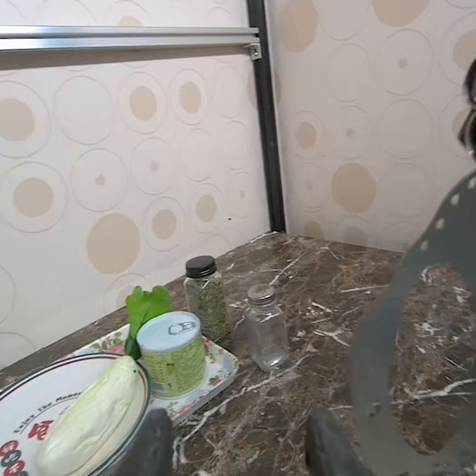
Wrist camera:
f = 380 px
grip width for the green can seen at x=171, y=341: 7.1 centimeters
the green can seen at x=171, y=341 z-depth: 42.6 centimeters
